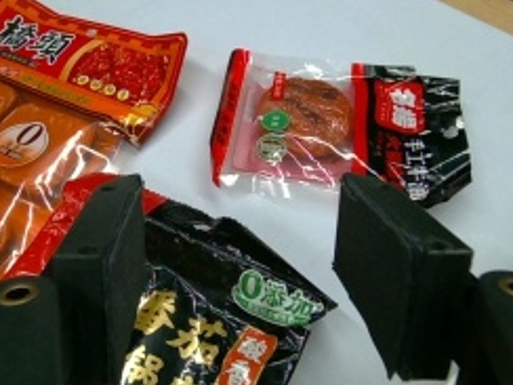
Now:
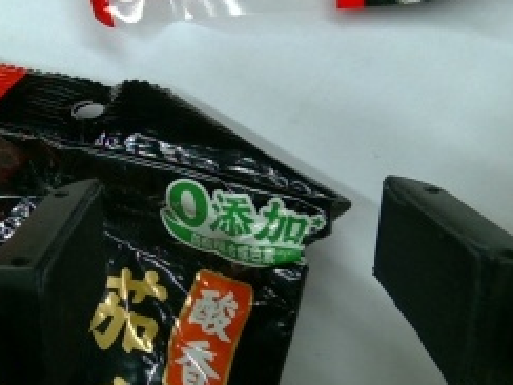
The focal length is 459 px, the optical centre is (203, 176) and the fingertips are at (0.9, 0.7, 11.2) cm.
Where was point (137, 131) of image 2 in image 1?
[230, 243]
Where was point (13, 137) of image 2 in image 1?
[162, 228]
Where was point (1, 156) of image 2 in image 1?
[151, 239]
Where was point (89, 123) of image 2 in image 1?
[202, 233]
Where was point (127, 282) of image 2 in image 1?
[202, 324]
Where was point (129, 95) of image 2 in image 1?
[224, 224]
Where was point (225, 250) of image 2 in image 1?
[266, 314]
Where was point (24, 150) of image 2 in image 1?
[165, 238]
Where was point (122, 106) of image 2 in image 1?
[220, 228]
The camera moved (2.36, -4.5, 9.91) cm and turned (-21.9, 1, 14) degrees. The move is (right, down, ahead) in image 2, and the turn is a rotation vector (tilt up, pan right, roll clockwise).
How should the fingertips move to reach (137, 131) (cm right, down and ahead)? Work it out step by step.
Same point in image 1: (230, 243)
Lens distortion: small
Corrected for the turn = (230, 243) rotated by (21.9, -1, -14) degrees = (216, 59)
Parallax in x = 216 - 137 = 79 px
Pixels from centre = 216 - 203 = 13 px
Depth = (focal length × move right - pixels from centre × move ahead) / parallax = (459 × 2.36 - 13 × 9.91) / 79 = (1083.24 - 128.83) / 79 = 954.41 / 79 = 12.1 cm
Right of the camera = (x - centre x) × depth / focal length = (137 - 203) × 12.1 / 459 = -1.7 cm
Down from the camera = (y - centre y) × depth / focal length = (131 - 176) × 12.1 / 459 = -1.2 cm
From the fingertips = (right, down, depth) - fingertips = (-1.7, -1.2, 12.1) - (0.9, 0.7, 11.2) = (-2.6, -1.9, 0.9) cm
Between the fingers? maybe
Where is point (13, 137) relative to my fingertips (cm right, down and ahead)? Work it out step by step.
Same point in image 1: (162, 228)
Lens distortion: small
Corrected for the turn = (162, 228) rotated by (21.9, -1, -14) degrees = (145, 61)
Parallax in x = 145 - 13 = 132 px
Pixels from centre = 145 - 203 = -58 px
Depth = (focal length × move right - pixels from centre × move ahead) / parallax = (459 × 2.36 - (-58) × 9.91) / 132 = (1083.24 - (-574.78)) / 132 = 1658.02 / 132 = 12.6 cm
Right of the camera = (x - centre x) × depth / focal length = (13 - 203) × 12.6 / 459 = -5.2 cm
Down from the camera = (y - centre y) × depth / focal length = (137 - 176) × 12.6 / 459 = -1.1 cm
From the fingertips = (right, down, depth) - fingertips = (-5.2, -1.1, 12.6) - (0.9, 0.7, 11.2) = (-6.1, -1.8, 1.4) cm
Between the fingers? no
